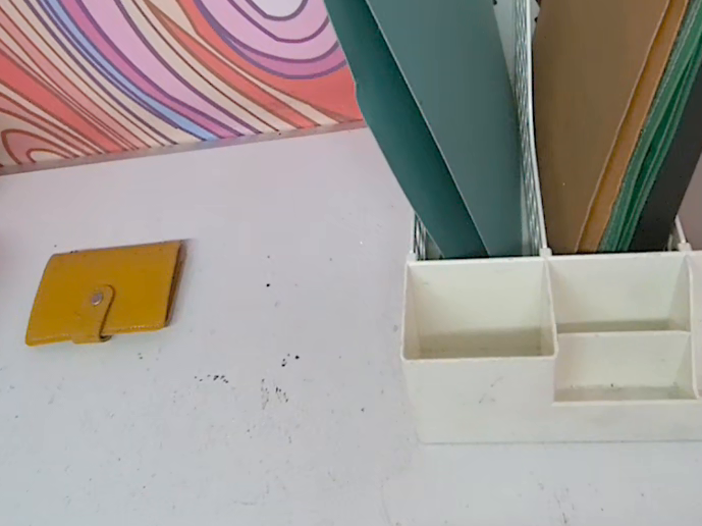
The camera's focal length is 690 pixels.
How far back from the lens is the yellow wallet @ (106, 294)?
Close to 0.516 m.
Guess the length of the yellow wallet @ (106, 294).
Roughly 0.109 m.
